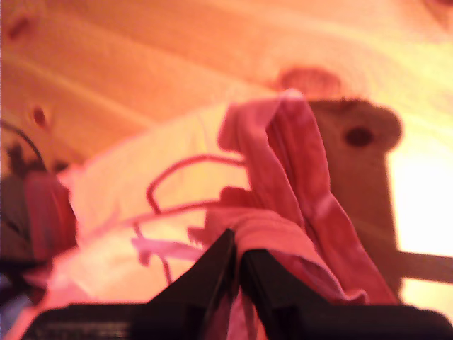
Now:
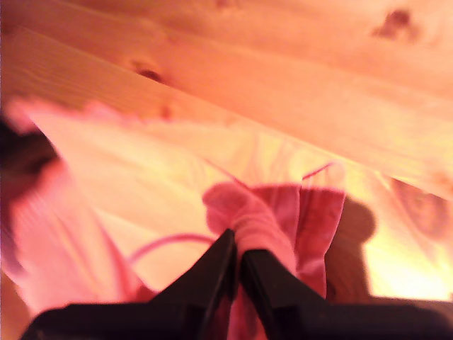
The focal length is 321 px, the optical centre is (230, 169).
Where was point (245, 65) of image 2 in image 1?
out of view
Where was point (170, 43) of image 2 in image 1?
out of view
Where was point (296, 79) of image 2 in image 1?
out of view
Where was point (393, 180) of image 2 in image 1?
out of view
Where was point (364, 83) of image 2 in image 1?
out of view
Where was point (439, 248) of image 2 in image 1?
out of view
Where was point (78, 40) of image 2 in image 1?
out of view
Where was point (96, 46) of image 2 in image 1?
out of view
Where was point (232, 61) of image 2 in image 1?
out of view
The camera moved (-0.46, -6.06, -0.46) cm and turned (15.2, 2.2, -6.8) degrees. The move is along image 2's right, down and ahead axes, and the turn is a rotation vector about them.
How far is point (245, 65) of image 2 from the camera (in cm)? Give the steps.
Match in image 1: out of view, so can't triangulate
Estimated depth ≈ 26.4 cm
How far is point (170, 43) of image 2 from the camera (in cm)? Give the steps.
Match in image 1: out of view, so can't triangulate
Estimated depth ≈ 30.0 cm
